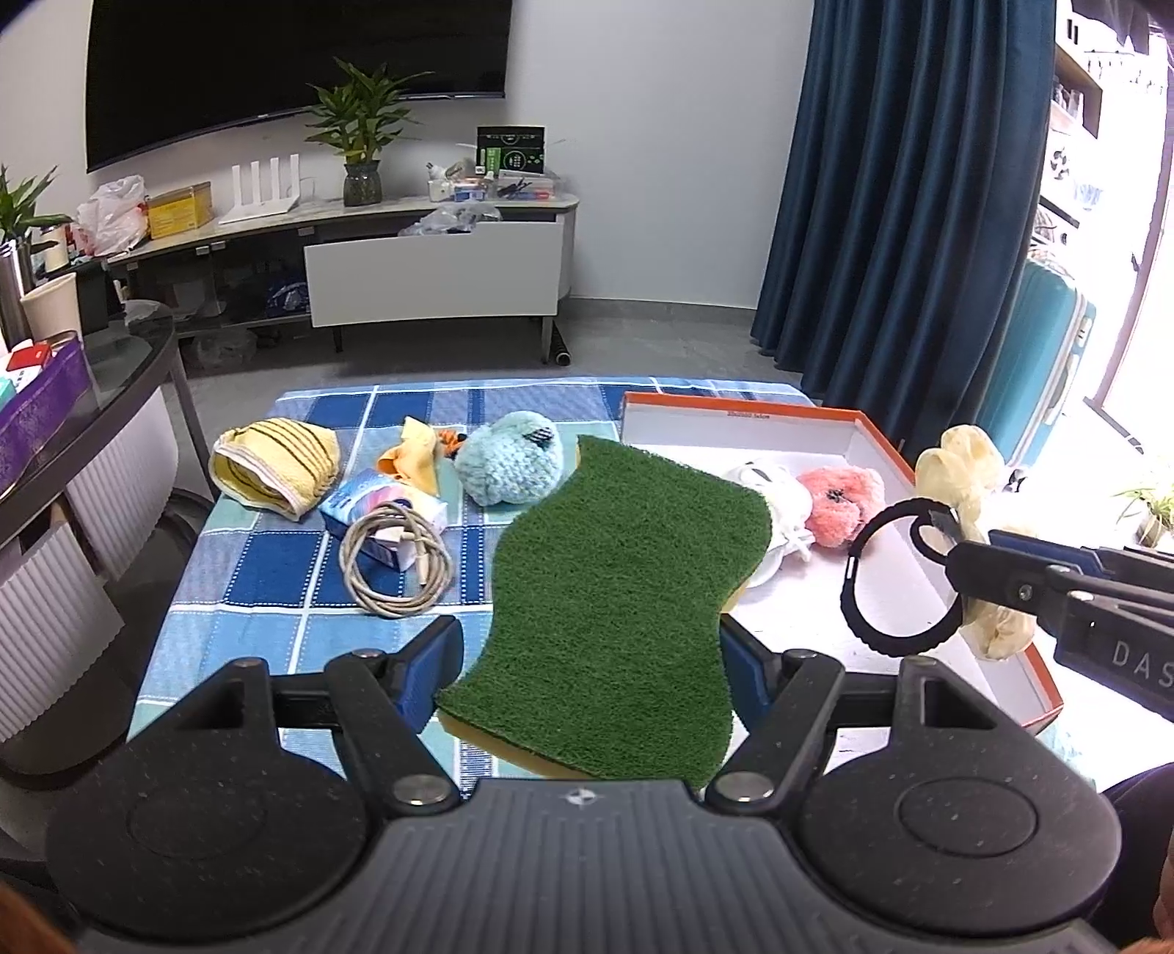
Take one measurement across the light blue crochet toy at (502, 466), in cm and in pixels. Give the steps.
Physical size ≈ 7.1 cm
Edge pixels: (464, 486), (559, 439)
Size in pixels = √((559 - 464)² + (486 - 439)²) = 106 px
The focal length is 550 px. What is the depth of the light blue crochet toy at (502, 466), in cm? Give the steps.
Distance = focal length · physical size / size in pixels = 550 · 7.1 / 106 = 36.8 cm
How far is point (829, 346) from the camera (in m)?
1.288
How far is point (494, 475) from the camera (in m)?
0.344
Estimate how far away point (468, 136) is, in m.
1.223
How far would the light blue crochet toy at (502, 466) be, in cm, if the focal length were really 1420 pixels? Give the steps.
Distance = focal length · physical size / size in pixels = 1420 · 7.1 / 106 = 95.1 cm
